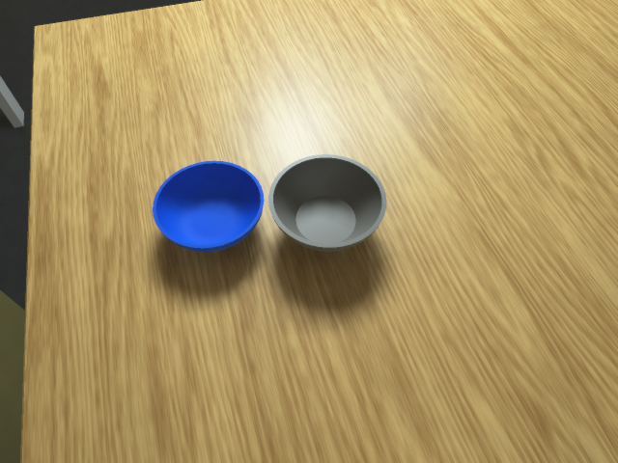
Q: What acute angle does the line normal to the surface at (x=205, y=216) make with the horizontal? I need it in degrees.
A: 90
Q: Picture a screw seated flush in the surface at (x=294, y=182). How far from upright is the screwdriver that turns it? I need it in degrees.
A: 60
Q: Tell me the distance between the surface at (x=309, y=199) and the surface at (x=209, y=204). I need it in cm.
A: 9.6
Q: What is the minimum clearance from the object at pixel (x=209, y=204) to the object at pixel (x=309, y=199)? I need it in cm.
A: 0.7
